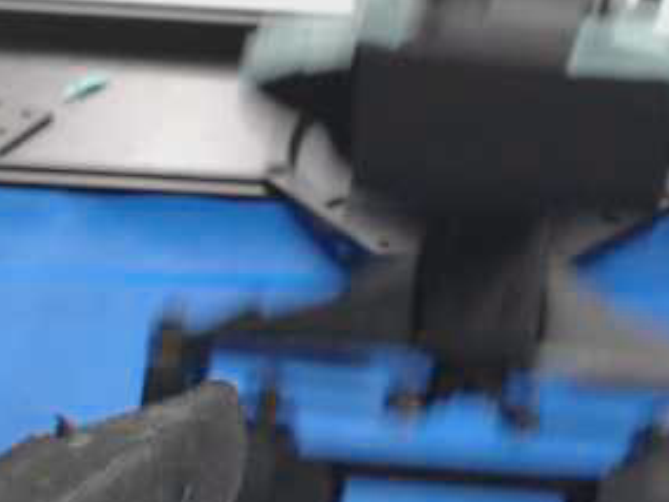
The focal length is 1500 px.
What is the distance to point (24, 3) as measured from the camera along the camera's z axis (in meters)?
0.868

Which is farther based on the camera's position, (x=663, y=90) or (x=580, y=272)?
(x=580, y=272)

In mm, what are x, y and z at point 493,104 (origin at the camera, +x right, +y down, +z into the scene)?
(25, -23, 238)

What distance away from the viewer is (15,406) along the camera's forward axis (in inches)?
24.42

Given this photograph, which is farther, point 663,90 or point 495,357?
point 495,357

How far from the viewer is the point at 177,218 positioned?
0.714m

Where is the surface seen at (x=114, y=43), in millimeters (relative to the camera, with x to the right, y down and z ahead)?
(-122, -115, 865)

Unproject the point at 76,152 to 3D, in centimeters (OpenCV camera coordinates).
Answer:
(-12.9, -4.9, 77.7)

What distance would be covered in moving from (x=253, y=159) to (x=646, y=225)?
205 millimetres

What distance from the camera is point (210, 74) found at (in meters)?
0.841

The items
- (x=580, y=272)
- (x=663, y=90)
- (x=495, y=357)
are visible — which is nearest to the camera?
(x=663, y=90)

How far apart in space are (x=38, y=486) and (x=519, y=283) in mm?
173

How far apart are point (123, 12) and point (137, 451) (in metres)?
0.748

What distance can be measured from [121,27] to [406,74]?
644 mm

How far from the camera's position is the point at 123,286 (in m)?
0.682

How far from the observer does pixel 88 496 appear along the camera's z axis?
12.4cm

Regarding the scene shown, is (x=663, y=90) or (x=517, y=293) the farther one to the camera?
(x=517, y=293)

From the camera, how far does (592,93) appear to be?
0.773 feet

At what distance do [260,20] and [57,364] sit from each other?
11.37 inches

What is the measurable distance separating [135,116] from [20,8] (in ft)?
0.370

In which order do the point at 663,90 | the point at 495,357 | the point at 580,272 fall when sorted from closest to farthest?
the point at 663,90 < the point at 495,357 < the point at 580,272

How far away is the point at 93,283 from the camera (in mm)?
684

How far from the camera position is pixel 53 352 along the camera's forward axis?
64.7cm
